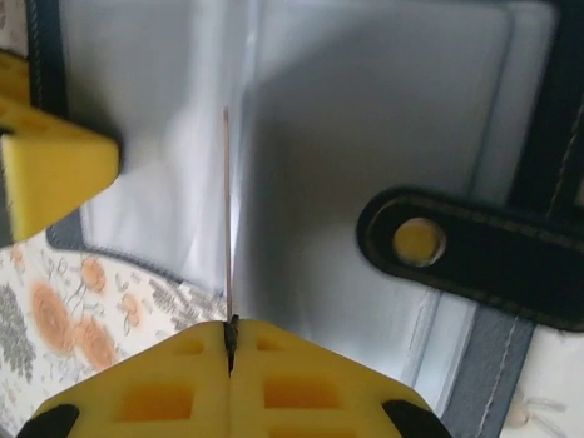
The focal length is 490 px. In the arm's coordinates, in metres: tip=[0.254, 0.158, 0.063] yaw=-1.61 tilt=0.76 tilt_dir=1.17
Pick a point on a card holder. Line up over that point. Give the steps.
Card holder: pixel (565, 16)
Where the gripper would land: (348, 266)
Gap right in the image: about 0.043 m
Gap up in the image: about 0.061 m
Image right, in the arm's axes = (cos(yaw), sin(yaw)) = (cos(-1.61), sin(-1.61)) = (-0.039, -0.999)
Image up, in the arm's axes = (-sin(yaw), cos(yaw)) = (0.999, -0.039)
Move = gap right * image right + gap up * image up = 0.043 * (-0.039, -0.999) + 0.061 * (0.999, -0.039) = (0.059, -0.045) m
Target = tip + move = (0.254, 0.158) + (0.059, -0.045) = (0.313, 0.113) m
Distance to move = sqrt(0.059^2 + (-0.045)^2) = 0.074 m
Lined up to begin with (within 0.02 m)? 0.074 >= 0.02, so no
